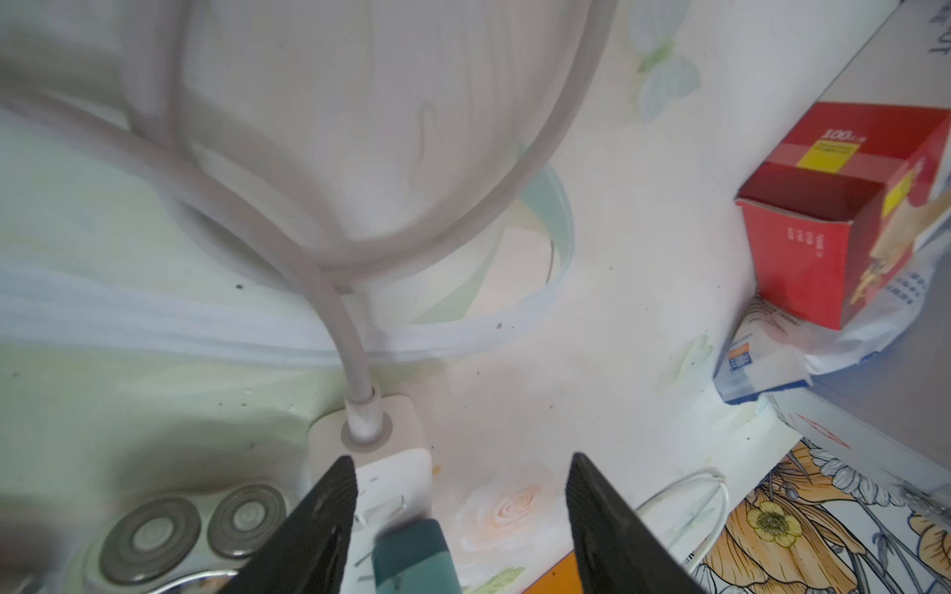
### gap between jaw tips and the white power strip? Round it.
I estimate 0.03 meters.

